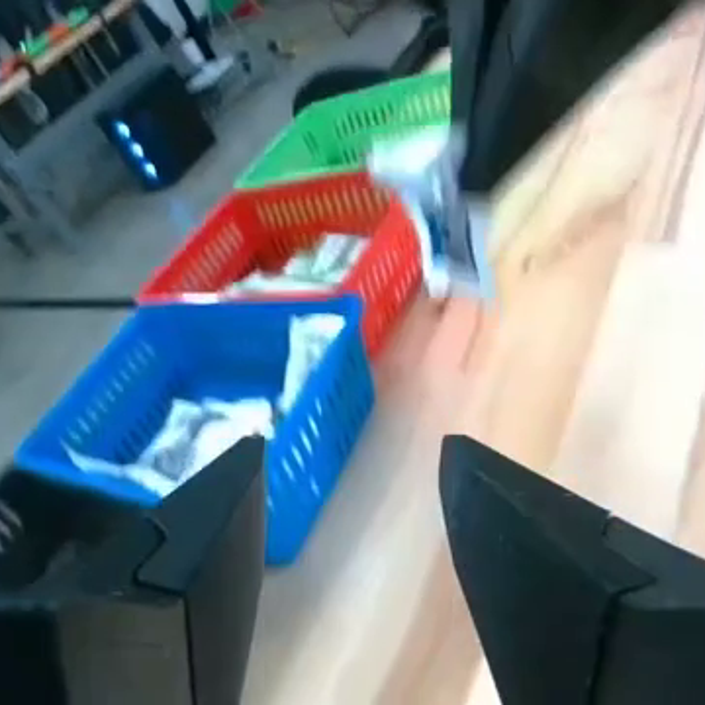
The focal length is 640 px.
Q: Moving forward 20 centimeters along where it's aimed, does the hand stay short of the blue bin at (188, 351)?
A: Yes.
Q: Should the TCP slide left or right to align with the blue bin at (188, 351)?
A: Left.
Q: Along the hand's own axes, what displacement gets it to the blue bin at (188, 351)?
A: 7.5 centimeters left, 6.6 centimeters down, 24.9 centimeters forward.
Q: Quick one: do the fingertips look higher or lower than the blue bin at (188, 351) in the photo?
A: Lower.
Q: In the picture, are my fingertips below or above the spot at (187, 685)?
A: Above.
